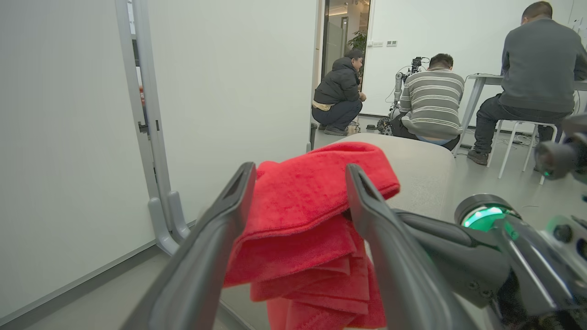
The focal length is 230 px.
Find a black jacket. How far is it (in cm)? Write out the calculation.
Location: (337, 90)
Edge pixels: (322, 80), (359, 80)
Size in pixels = 359 - 322 = 37 px
Actual size ≈ 36.9 cm
Distance from the camera = focal length × actual size / size in pixels = 230 × 36.9 / 37 = 229.4 cm
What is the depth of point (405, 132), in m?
1.721
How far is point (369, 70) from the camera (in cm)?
397.8
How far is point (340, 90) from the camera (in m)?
2.338
